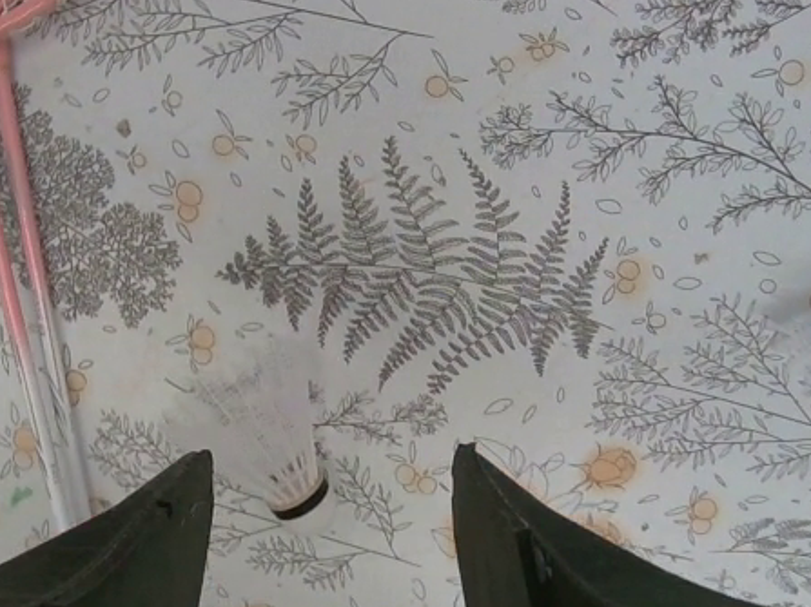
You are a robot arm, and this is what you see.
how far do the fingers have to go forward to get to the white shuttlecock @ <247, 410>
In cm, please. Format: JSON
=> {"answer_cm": 10.7}
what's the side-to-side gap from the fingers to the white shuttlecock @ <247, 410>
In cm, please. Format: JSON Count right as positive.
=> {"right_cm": -3.8}
